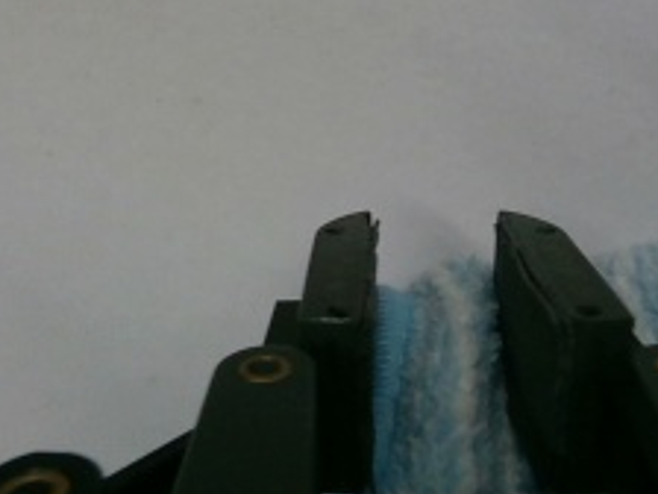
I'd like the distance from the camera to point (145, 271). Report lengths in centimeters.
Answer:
13 centimetres
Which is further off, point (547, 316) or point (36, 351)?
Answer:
point (36, 351)
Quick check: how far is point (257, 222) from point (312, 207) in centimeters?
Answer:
1 centimetre
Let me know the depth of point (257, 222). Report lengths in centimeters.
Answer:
13 centimetres
